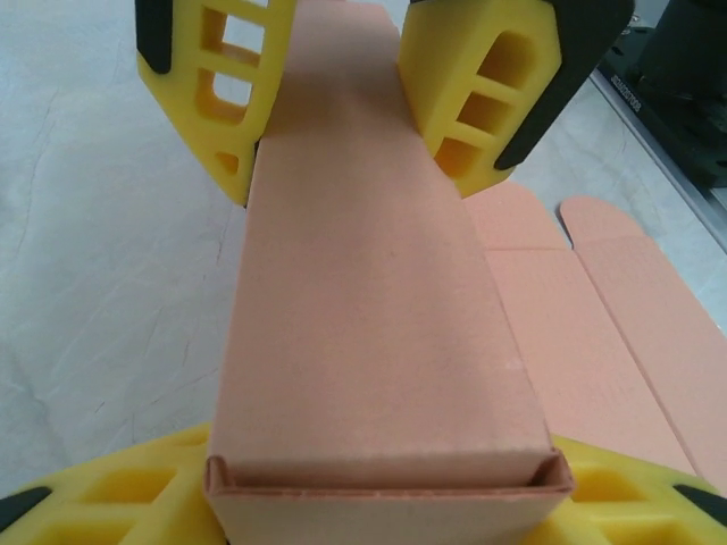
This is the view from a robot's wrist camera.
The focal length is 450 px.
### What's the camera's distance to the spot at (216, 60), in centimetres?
8.0 cm

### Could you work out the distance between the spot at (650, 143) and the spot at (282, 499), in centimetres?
33.3 cm

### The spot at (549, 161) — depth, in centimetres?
27.3 cm

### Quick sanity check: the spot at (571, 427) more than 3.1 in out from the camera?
yes

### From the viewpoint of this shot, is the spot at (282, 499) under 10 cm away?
yes

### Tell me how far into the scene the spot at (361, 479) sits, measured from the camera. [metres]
0.048 m

